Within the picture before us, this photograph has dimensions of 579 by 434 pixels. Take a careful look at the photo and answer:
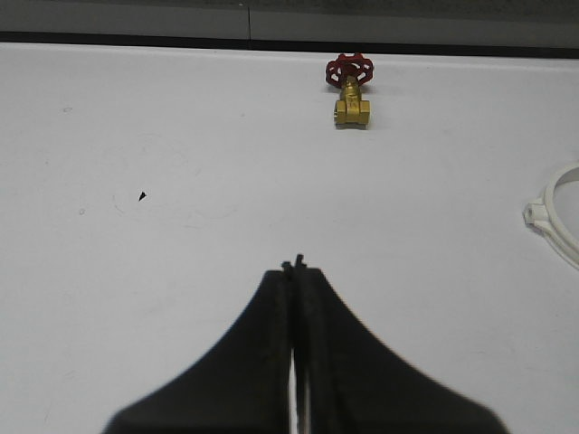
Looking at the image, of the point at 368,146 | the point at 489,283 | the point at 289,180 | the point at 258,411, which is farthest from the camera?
the point at 368,146

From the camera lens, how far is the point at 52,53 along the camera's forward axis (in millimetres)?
537

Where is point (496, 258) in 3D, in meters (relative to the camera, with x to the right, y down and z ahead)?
(0.172, 0.051, 0.372)

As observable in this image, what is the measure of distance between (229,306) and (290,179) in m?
0.139

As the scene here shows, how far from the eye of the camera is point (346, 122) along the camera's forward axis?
47.2 cm

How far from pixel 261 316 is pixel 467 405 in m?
0.047

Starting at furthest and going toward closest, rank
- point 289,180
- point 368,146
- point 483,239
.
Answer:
1. point 368,146
2. point 289,180
3. point 483,239

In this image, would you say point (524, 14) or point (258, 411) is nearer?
point (258, 411)

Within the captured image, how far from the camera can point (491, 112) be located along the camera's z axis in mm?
487

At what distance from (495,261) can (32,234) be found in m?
0.388

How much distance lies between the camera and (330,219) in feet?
1.295

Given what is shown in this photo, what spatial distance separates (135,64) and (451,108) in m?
0.368

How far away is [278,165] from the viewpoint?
0.434 meters

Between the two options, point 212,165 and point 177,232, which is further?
point 212,165

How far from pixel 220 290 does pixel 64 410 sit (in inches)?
5.00

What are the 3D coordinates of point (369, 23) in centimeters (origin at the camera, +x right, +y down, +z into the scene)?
(9.5, -20.8, 53.6)

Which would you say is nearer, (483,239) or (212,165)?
(483,239)

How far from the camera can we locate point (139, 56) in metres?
0.537

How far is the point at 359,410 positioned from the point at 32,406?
0.313 metres

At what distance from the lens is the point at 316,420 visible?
0.070 metres

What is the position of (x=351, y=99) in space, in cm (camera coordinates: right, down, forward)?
(6.3, -10.0, 45.8)

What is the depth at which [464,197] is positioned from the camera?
1.354ft

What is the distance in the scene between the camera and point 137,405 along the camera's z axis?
2.44 inches
